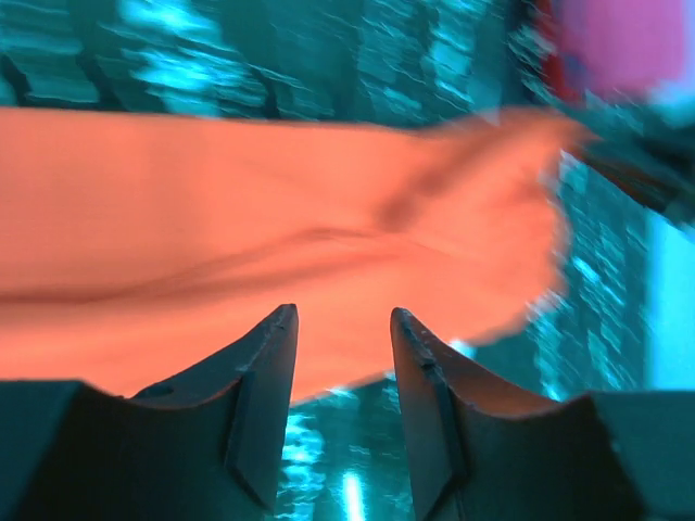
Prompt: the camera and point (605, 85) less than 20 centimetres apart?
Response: No

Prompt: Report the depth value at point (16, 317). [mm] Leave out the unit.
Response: 207

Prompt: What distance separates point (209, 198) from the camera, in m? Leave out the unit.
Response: 0.247

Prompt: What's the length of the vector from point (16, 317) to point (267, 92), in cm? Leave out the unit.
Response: 18.6

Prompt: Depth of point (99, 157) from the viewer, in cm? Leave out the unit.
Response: 21.8

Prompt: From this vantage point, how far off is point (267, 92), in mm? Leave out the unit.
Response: 267

